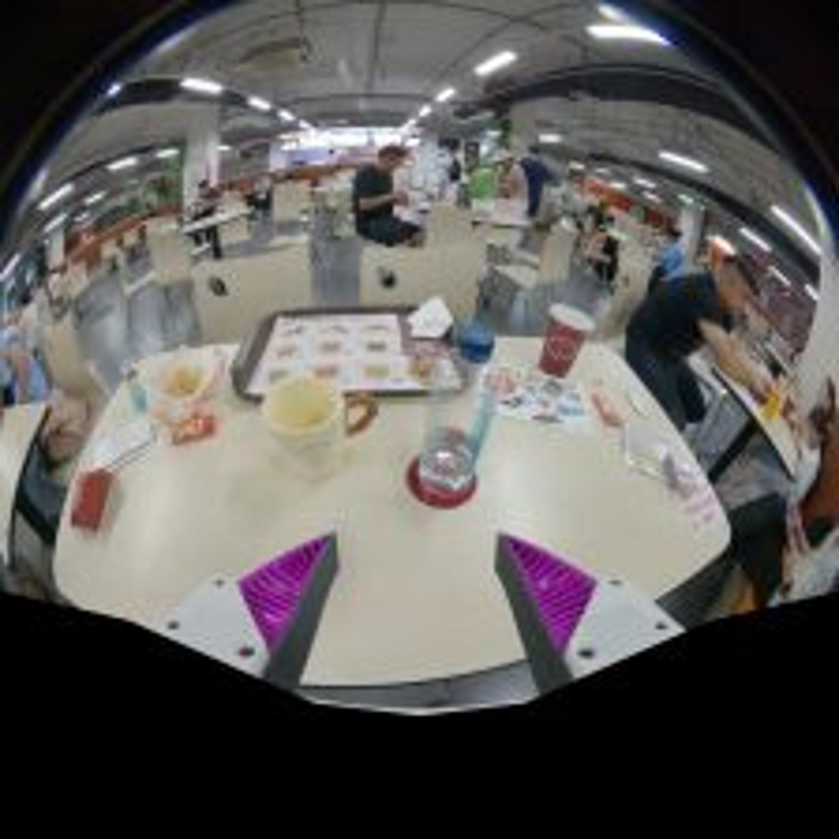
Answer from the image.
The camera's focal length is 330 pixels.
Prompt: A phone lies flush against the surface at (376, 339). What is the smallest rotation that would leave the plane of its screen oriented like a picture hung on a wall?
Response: 89°

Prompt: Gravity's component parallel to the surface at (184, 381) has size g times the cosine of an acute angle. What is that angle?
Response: 79°

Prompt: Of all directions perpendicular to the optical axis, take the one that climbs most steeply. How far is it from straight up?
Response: 45°

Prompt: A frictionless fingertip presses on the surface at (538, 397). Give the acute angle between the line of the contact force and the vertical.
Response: 1°

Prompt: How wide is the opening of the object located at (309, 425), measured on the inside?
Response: 9 centimetres

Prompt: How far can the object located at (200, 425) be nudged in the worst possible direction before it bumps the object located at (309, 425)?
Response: 13 centimetres

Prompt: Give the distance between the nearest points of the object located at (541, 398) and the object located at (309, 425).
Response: 23 centimetres

